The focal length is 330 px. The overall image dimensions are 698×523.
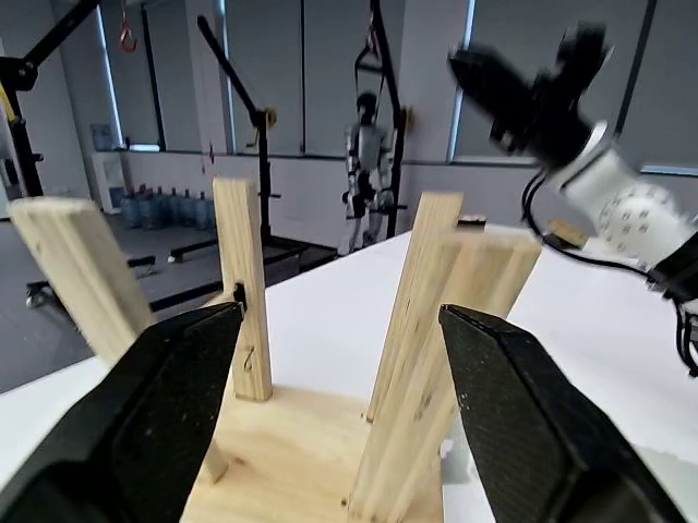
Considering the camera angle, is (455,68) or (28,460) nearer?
(28,460)

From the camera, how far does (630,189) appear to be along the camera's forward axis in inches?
11.66

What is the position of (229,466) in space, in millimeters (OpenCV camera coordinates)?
(-96, 146, 267)

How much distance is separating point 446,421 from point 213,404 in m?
0.132

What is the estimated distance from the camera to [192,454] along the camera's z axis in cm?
7.0

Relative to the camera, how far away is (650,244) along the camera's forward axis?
0.290 meters

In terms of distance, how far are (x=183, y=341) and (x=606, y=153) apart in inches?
14.65

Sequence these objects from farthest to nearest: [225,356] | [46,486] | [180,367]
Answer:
[225,356]
[180,367]
[46,486]

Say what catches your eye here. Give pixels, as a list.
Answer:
- legs [244,284]

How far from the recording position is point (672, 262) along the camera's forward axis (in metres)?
0.283

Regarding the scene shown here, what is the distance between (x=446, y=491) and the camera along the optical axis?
0.898ft

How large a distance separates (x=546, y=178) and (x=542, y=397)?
1.120 feet

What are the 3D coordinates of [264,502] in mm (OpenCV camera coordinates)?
(-61, 157, 240)

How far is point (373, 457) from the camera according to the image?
0.204 metres

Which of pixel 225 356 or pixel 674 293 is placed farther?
pixel 674 293

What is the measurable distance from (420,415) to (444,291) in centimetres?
7.7

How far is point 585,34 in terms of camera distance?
250mm

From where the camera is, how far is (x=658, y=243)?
28.6 cm
